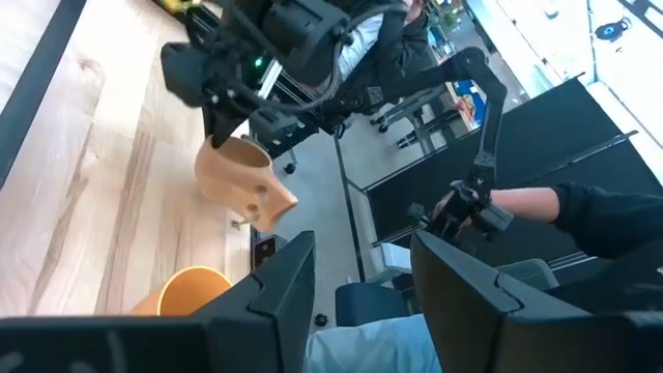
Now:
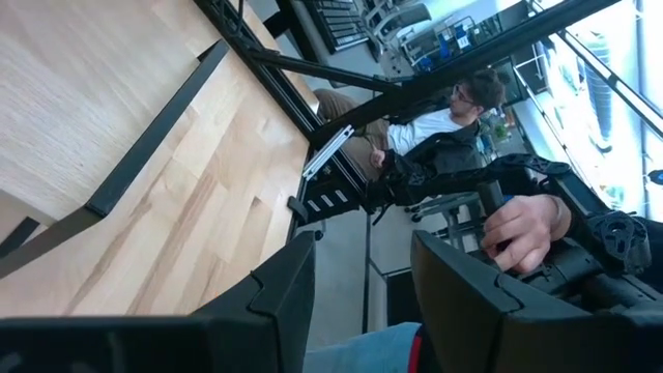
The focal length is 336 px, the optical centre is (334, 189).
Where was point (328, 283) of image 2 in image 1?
[312, 211]
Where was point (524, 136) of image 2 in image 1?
[474, 19]
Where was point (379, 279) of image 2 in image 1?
[360, 194]
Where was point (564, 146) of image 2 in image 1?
[513, 21]
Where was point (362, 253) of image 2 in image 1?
[337, 175]
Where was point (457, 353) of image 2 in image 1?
on the gripper
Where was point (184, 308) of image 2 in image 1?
[161, 271]
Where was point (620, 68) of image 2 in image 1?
out of view
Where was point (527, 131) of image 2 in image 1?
[476, 12]
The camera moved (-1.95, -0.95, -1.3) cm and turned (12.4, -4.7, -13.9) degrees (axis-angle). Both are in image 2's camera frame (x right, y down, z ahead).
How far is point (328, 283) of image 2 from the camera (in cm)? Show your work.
Same point in image 1: (312, 211)
Lens distortion: small
With the camera's turn undone = (312, 211) rotated by (-12.4, 4.7, 13.9) degrees = (325, 283)
Shift in x = 325 - 328 = -3 px, too small to triangulate
Depth by eye ~ 236.2 cm
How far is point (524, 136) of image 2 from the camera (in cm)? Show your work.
Same point in image 1: (474, 19)
Lens distortion: small
With the camera's turn undone = (474, 19) rotated by (-12.4, 4.7, 13.9) degrees = (524, 136)
Shift in x = 524 - 524 = 0 px, too small to triangulate
Depth by eye ~ 477.9 cm
